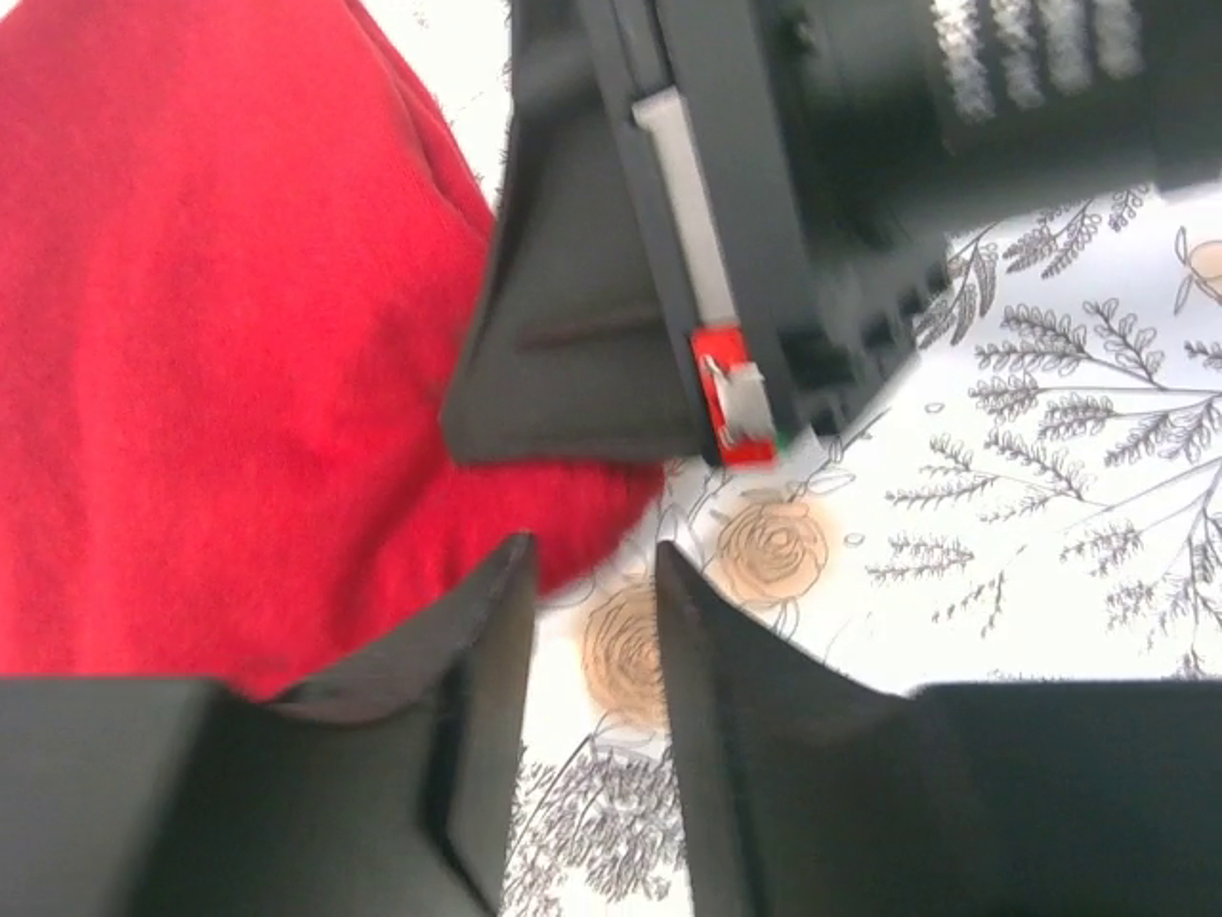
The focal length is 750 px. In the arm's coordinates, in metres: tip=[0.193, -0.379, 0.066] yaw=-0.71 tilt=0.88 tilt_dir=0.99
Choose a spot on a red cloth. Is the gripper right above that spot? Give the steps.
Red cloth: at (249, 220)
Spot straight below the gripper: (612, 536)
Error right in the picture ≈ -0.090 m
Error up in the picture ≈ 0.078 m
Picture right, in the arm's axes = (cos(yaw), sin(yaw)) = (cos(-0.71), sin(-0.71)) = (0.758, -0.652)
Picture up, in the arm's axes = (-sin(yaw), cos(yaw)) = (0.652, 0.758)
Move = error right * picture right + error up * picture up = -0.090 * (0.758, -0.652) + 0.078 * (0.652, 0.758) = (-0.017, 0.118) m
Goal = tip + move = (0.193, -0.379) + (-0.017, 0.118) = (0.176, -0.261) m
Distance to move = sqrt((-0.017)^2 + 0.118^2) = 0.119 m
Lined up (within 0.02 m)? 0.119 >= 0.02, so no
